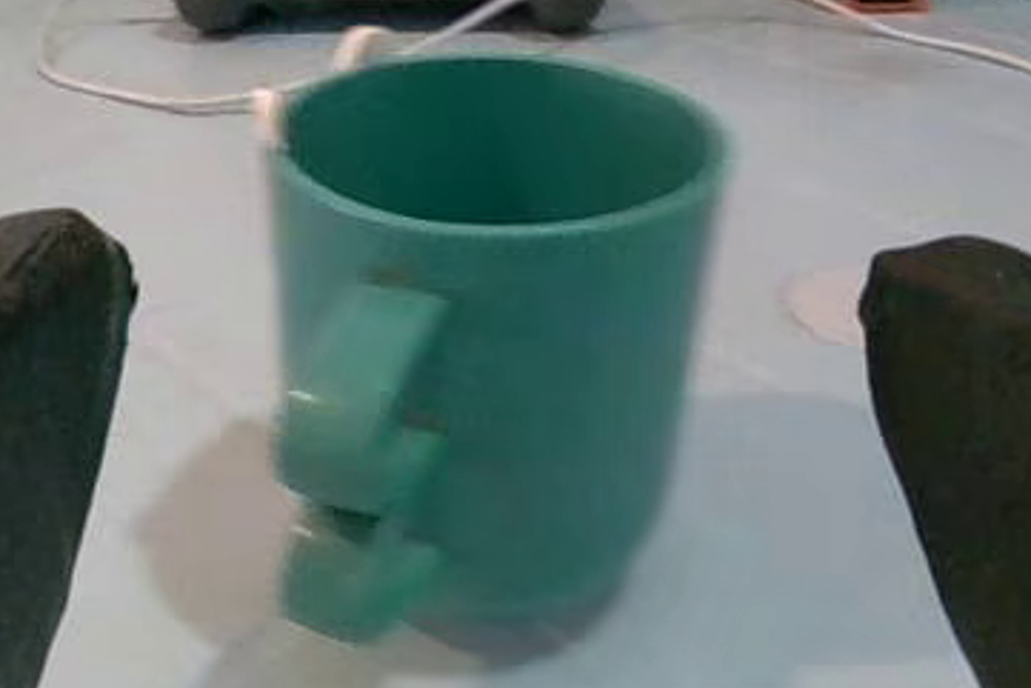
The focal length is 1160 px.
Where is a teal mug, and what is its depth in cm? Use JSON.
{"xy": [438, 275], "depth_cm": 17.1}
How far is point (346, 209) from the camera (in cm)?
17.4
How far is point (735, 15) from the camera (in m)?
0.555
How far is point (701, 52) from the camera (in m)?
0.512
